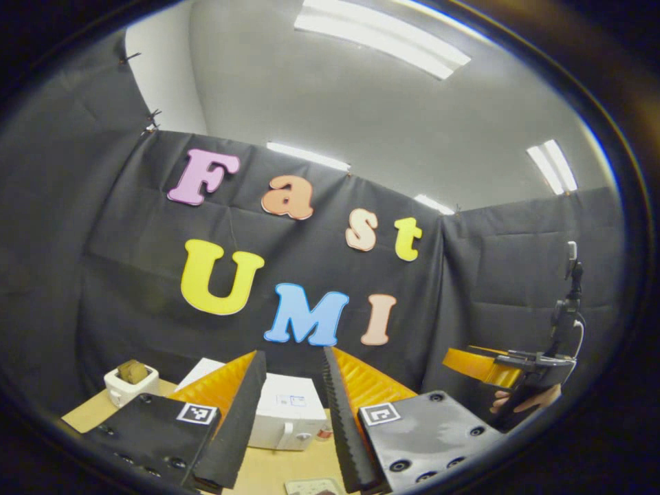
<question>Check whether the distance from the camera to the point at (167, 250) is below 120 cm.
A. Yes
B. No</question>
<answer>A. Yes</answer>
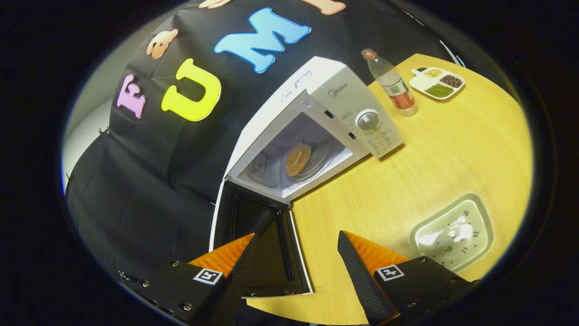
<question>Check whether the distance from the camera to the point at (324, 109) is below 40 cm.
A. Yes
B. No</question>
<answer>A. Yes</answer>
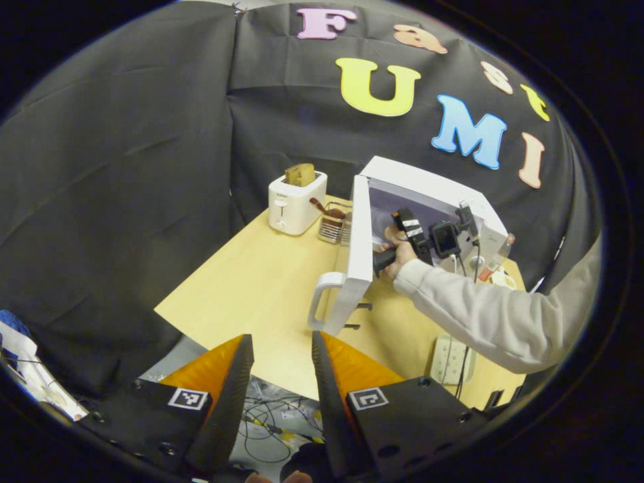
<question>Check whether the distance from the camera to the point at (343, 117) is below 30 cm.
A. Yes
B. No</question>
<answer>B. No</answer>
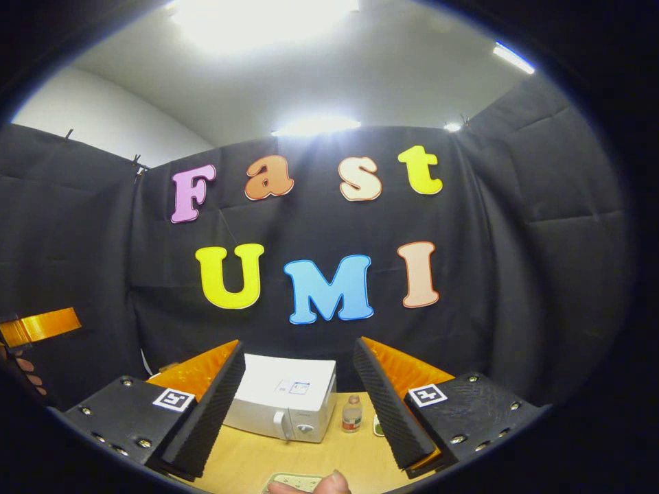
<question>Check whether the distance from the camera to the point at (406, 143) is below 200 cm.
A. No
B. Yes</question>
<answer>B. Yes</answer>
